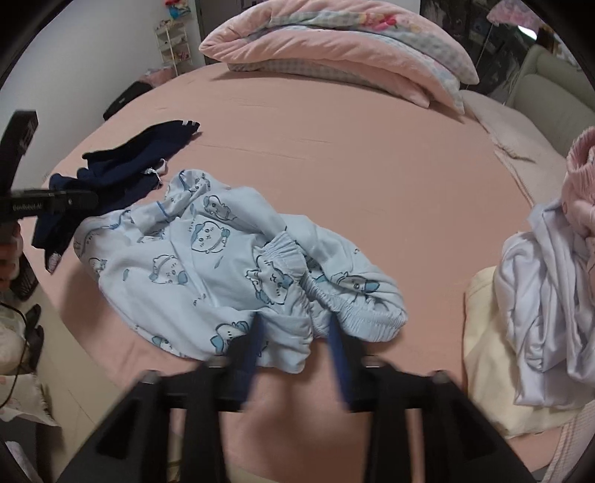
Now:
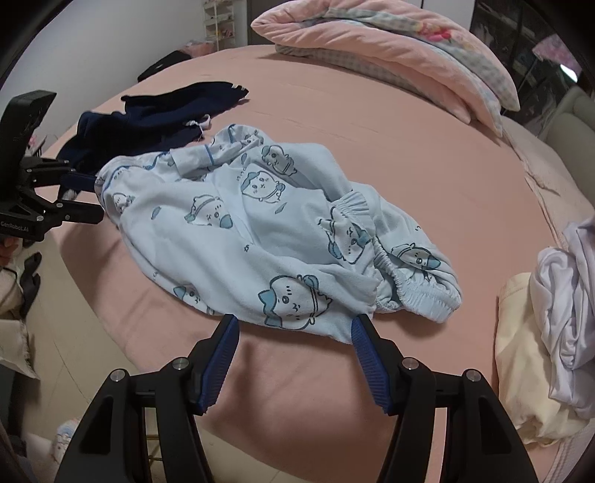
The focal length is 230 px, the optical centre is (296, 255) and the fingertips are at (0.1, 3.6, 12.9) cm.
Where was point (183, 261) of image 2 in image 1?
[152, 317]
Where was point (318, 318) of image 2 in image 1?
[264, 351]
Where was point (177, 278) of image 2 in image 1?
[151, 331]
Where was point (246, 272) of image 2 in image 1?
[198, 322]
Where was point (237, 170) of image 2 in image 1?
[188, 222]
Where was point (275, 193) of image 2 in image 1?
[220, 240]
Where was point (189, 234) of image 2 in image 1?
[153, 294]
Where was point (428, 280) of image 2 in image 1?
[367, 303]
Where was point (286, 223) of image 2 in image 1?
[220, 279]
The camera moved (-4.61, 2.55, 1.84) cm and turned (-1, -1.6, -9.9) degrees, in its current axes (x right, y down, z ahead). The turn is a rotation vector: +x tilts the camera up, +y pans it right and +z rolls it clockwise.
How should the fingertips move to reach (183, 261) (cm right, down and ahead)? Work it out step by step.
Match in image 1: (152, 317)
Lens distortion: too large to triangulate
Estimated depth ≈ 15.2 cm
Right of the camera ≈ -8.2 cm
Down from the camera ≈ 0.5 cm
Offset = (right, down, depth) − fingertips = (-8.2, 0.5, 15.2) − (0.1, 3.6, 12.9) = (-8.3, -3.1, 2.3) cm
Is that point where the fingertips would close? no
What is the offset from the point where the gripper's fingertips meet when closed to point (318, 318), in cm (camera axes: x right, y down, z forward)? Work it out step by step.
Match in image 1: (264, 351)
Lens distortion: too large to triangulate
Estimated depth ≈ 13.8 cm
Right of the camera = (x − centre x) × depth / focal length = (318 − 296) × 13.8 / 230 = 1.3 cm
Down from the camera = (y − centre y) × depth / focal length = (318 − 255) × 13.8 / 230 = 3.8 cm
Offset = (right, down, depth) − fingertips = (1.3, 3.8, 13.8) − (0.1, 3.6, 12.9) = (1.2, 0.2, 0.9) cm
Is that point where the fingertips would close? maybe
